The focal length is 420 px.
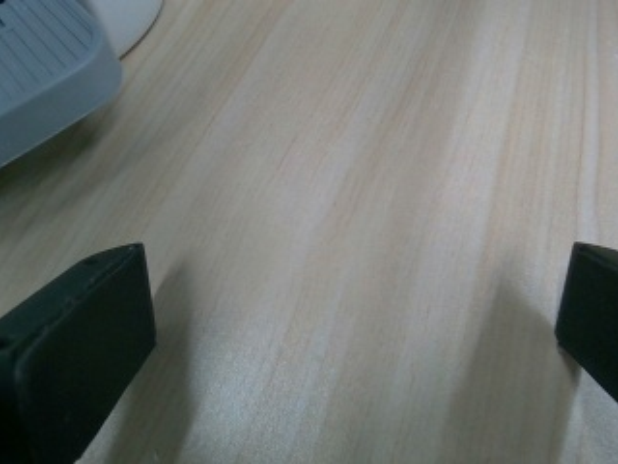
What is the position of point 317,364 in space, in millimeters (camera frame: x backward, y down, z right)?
(-94, 30, 2)

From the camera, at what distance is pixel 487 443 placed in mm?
86

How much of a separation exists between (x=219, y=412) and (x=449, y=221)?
0.073 meters

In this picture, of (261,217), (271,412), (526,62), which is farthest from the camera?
(526,62)

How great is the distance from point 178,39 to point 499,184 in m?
0.113

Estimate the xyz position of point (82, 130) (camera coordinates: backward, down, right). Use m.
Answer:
(-0.123, -0.030, -0.067)

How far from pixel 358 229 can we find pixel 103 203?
0.224 ft

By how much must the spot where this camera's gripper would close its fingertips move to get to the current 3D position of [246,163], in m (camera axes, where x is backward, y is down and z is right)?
(-0.005, -0.027, -0.028)

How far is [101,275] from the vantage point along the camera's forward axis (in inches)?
2.78

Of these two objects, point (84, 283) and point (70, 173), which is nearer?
point (84, 283)

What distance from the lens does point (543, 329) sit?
0.097 m

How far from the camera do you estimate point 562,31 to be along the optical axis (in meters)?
0.147

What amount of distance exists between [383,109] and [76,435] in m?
0.111

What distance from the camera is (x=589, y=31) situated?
147 mm

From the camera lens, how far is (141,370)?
0.093m

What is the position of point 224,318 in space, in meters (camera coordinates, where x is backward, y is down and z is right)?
(-0.098, 0.020, -0.020)

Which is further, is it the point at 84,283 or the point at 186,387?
the point at 186,387

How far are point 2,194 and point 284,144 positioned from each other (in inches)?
3.07

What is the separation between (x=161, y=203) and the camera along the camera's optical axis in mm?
112

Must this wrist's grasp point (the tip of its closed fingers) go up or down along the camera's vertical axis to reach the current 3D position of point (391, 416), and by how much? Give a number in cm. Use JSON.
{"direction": "down", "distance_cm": 3.2}

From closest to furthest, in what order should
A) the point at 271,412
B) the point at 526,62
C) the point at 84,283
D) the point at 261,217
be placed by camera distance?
the point at 84,283, the point at 271,412, the point at 261,217, the point at 526,62

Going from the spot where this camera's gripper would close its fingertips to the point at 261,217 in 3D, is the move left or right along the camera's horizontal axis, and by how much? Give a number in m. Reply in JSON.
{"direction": "left", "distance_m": 0.023}

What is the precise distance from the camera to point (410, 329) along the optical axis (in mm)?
97

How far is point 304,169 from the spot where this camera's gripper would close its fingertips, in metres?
0.028

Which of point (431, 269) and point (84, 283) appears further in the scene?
point (431, 269)

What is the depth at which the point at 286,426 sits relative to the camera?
0.088 meters
